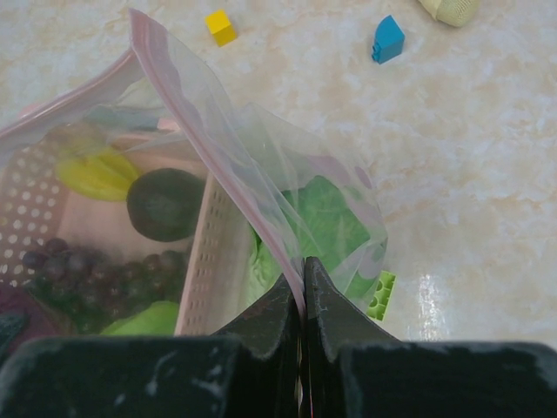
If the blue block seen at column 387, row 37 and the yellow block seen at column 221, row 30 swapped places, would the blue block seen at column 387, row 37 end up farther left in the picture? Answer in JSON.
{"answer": "yes"}

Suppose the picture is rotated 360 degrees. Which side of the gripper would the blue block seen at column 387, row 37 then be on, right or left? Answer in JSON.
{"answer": "right"}

